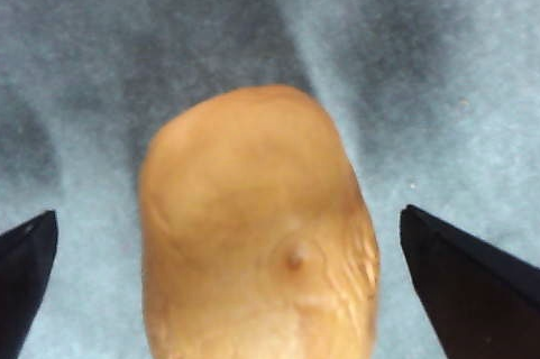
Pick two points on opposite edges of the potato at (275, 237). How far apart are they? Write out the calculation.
Real size ≈ 5.0 cm
Edge pixels: (143, 237), (374, 237)
Size in pixels = 374 - 143 = 231 px
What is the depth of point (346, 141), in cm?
15.8
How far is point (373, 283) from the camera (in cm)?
11.1
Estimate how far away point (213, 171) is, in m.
0.104
